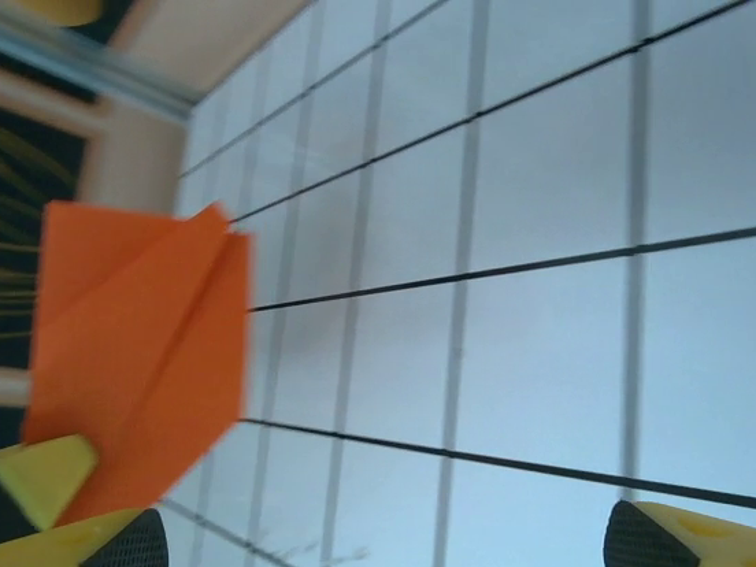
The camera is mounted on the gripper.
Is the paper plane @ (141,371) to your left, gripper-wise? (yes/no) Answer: Yes
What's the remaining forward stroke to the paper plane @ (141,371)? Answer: Roughly 0.142 m
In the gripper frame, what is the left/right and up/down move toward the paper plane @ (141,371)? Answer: 0.107 m to the left, then 0.052 m down
